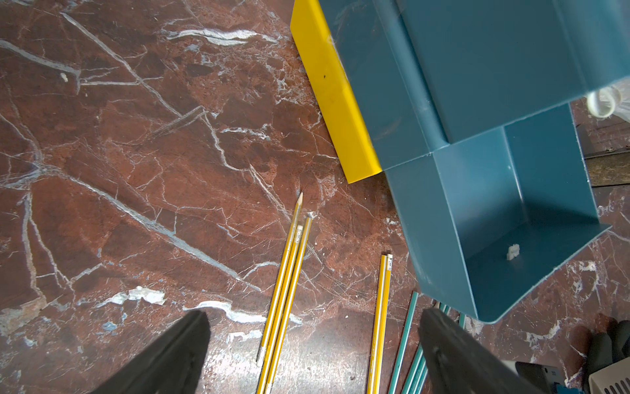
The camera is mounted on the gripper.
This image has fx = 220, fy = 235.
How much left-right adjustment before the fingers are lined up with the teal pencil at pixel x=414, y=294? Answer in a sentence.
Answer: The left/right gap between the gripper fingers and the teal pencil at pixel x=414, y=294 measures 13.5 centimetres right.
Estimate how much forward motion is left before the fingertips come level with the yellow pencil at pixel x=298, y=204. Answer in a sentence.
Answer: In the pointing direction, the distance still to close between the jaws and the yellow pencil at pixel x=298, y=204 is 16.9 centimetres.
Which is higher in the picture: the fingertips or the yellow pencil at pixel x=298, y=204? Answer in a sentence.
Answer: In the picture, the yellow pencil at pixel x=298, y=204 appears higher than the fingertips.
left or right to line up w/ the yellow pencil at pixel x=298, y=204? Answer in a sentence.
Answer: Relative to my fingers, the yellow pencil at pixel x=298, y=204 is on my left.
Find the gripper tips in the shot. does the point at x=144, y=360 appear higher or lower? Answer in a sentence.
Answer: In the shot, the point at x=144, y=360 appears lower than the gripper tips.
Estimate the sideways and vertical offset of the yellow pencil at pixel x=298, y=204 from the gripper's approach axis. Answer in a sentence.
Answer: It's 1.8 centimetres left and 3.9 centimetres down in the gripper's frame.
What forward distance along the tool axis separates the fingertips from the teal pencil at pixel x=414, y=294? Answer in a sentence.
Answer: The forward distance from the fingertips along the gripper's pointing direction to the teal pencil at pixel x=414, y=294 is 14.6 centimetres.
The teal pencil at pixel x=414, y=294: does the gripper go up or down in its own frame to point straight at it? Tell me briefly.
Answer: Move the gripper down.
